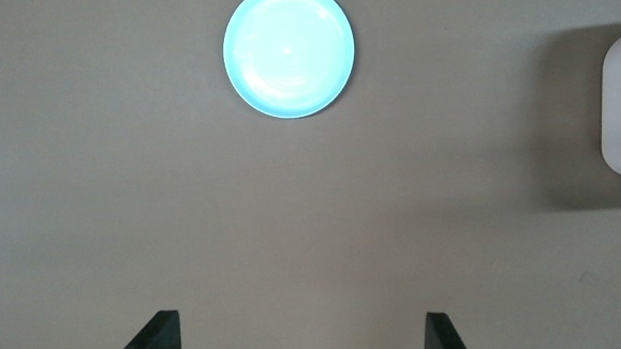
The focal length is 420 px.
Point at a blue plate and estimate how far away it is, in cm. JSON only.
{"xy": [287, 48], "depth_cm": 59.5}
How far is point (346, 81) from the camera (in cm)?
58.7
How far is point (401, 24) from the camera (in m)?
0.583
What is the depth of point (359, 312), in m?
0.659
